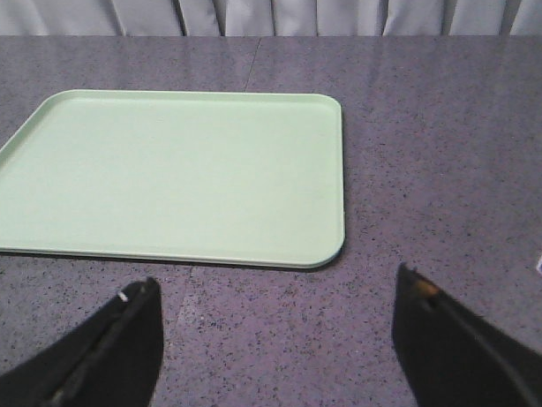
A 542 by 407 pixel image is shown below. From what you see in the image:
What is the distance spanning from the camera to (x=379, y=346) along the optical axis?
1.043 feet

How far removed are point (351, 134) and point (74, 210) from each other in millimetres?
307

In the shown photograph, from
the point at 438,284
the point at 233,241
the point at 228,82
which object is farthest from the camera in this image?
the point at 228,82

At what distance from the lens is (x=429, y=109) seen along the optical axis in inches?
20.92

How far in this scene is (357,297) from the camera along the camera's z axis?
34.7 centimetres

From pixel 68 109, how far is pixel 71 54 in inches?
7.15

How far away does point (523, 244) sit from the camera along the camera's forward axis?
1.236 ft

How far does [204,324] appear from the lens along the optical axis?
0.336 meters

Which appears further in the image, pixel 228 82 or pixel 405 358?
pixel 228 82

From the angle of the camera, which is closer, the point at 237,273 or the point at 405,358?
the point at 405,358

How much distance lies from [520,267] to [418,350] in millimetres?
312

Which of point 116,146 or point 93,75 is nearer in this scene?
point 116,146

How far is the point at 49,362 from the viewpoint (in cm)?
7.6

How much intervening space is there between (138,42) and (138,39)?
1.3cm

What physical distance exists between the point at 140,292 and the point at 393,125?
456mm

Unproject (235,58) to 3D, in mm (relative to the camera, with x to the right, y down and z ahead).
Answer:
(-54, -220, 656)

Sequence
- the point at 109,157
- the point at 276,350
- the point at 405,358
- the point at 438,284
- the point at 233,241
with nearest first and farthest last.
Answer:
1. the point at 405,358
2. the point at 276,350
3. the point at 438,284
4. the point at 233,241
5. the point at 109,157

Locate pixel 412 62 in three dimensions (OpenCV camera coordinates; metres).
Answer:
(0.202, -0.202, 0.622)

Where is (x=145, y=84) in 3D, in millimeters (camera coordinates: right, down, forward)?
(-177, -167, 607)

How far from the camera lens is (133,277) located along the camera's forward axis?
0.369 m

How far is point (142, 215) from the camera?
1.355 feet

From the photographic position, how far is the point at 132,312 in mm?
96

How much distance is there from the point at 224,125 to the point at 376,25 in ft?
1.127
